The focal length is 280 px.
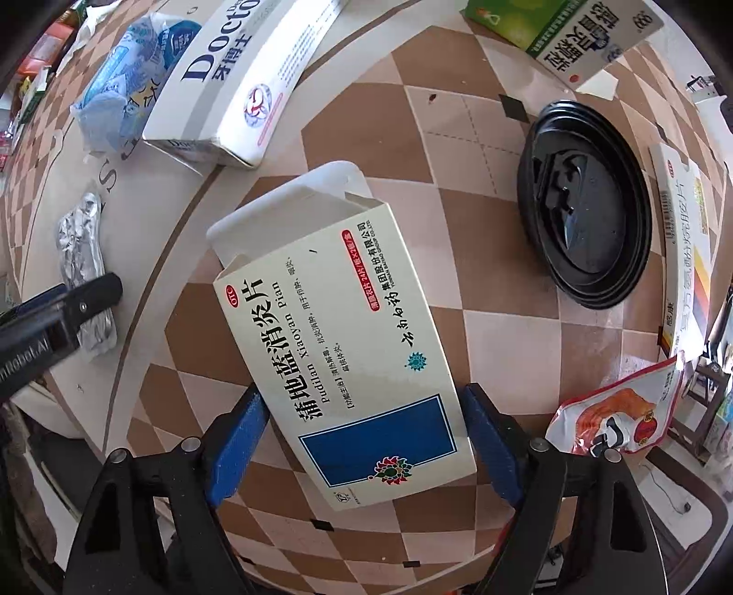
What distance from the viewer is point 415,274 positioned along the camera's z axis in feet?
0.31

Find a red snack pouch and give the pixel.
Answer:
[614, 417]

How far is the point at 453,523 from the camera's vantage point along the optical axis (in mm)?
128

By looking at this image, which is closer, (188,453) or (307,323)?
(188,453)

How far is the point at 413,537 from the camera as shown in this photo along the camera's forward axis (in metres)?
0.13

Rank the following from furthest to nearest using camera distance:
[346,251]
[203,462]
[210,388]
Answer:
[210,388], [346,251], [203,462]

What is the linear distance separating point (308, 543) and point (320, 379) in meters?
0.13

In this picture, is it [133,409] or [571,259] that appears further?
[133,409]

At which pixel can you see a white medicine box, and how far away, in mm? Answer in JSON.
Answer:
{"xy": [348, 353], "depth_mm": 99}

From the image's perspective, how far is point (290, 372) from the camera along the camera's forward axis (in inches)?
4.00

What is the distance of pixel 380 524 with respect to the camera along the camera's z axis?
0.420 feet

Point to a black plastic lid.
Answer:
(587,202)

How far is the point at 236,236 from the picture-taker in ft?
0.36

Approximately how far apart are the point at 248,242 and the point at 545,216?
12.6cm

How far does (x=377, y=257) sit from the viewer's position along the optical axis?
94mm

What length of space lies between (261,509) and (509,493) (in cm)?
14.7

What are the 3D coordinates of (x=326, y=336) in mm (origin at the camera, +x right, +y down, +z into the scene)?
(-13, 9, 99)

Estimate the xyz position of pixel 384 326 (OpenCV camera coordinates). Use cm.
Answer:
(0.7, 0.5, 9.7)

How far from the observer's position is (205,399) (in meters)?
0.12

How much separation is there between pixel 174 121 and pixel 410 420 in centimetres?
17.3
